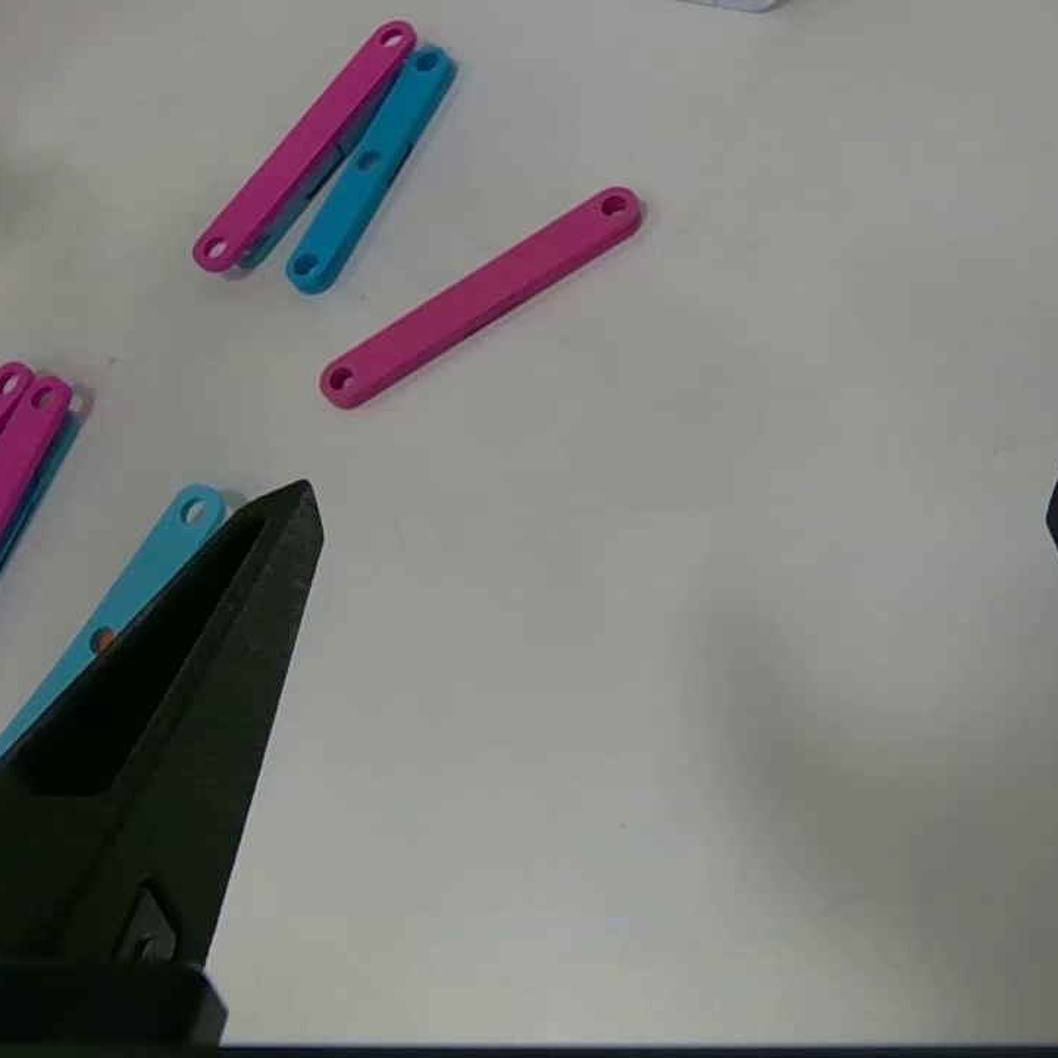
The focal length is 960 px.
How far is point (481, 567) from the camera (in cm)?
29.9
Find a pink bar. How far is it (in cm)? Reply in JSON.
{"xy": [601, 222], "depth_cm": 32.9}
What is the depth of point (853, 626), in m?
0.266
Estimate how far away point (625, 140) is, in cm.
35.3
